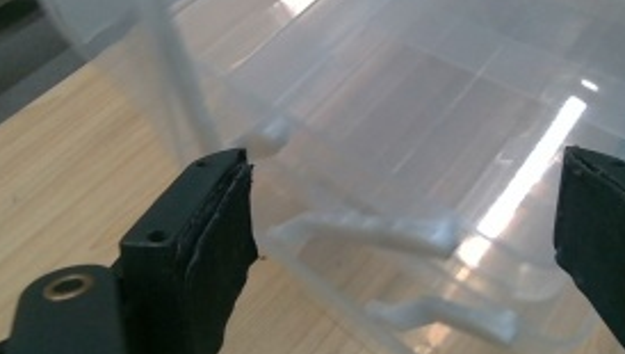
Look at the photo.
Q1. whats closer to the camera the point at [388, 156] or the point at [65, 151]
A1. Closer: the point at [388, 156]

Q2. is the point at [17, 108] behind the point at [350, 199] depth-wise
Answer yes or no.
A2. yes

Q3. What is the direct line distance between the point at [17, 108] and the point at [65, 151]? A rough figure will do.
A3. Straight line: 118 centimetres.

